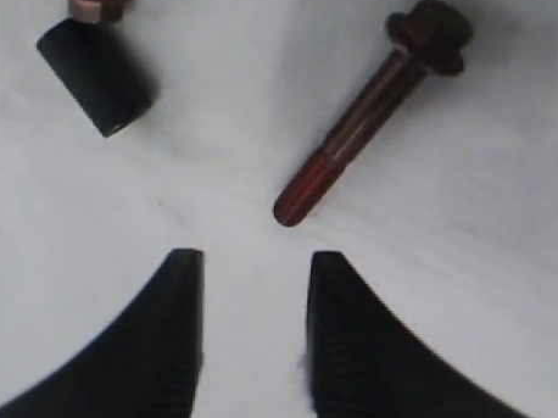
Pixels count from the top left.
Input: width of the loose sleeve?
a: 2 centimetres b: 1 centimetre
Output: a
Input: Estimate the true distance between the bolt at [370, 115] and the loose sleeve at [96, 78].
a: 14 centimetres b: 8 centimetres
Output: b
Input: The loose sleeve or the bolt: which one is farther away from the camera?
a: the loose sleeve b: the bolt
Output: a
